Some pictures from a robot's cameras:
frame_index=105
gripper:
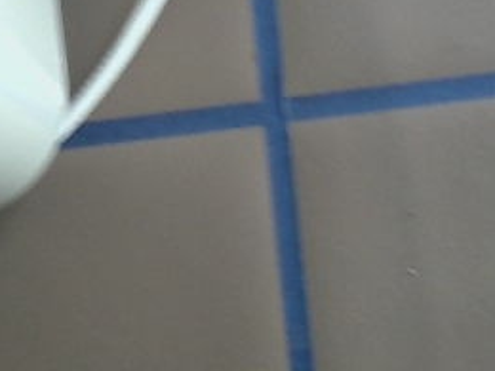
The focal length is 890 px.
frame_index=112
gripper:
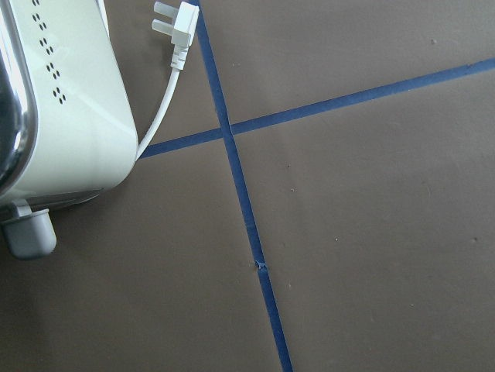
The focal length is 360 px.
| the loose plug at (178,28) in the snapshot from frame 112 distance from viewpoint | 0.299 metres. |
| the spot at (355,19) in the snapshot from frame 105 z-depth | 0.347 metres. |
